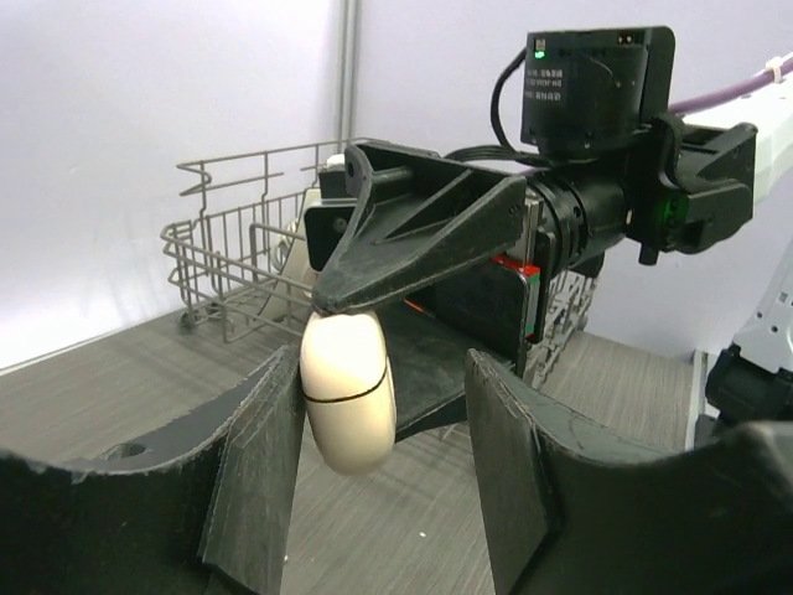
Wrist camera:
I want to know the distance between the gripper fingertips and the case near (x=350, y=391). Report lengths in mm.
29
